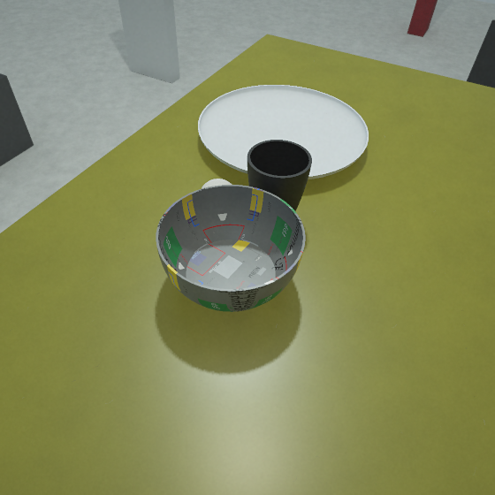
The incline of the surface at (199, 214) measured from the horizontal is 74°.
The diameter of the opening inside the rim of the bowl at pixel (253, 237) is 11.9 centimeters.
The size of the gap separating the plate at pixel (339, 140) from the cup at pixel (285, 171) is 1.3 centimeters.
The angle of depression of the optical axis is 47°.
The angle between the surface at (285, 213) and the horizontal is 86°.
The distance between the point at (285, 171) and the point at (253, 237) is 8.3 centimeters.
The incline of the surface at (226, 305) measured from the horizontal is 76°.
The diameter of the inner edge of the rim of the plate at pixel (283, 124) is 21.2 centimeters.
